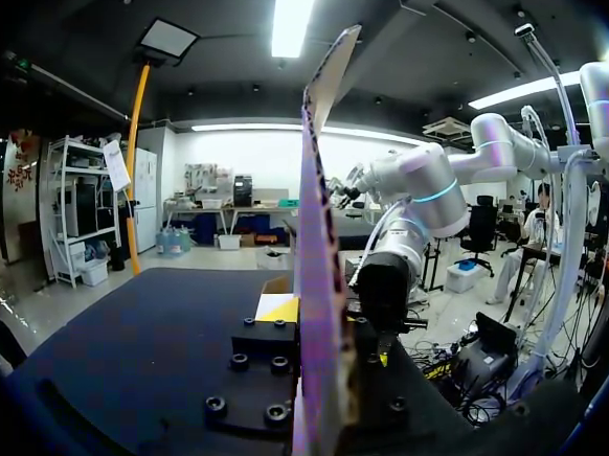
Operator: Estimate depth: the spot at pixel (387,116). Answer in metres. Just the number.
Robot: 4.52
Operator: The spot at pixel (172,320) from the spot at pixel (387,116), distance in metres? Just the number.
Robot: 5.50
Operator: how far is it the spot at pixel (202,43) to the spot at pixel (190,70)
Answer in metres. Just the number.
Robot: 0.93
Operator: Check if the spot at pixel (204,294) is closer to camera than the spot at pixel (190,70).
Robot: yep
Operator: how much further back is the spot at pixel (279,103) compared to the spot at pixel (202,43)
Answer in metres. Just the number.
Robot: 1.97
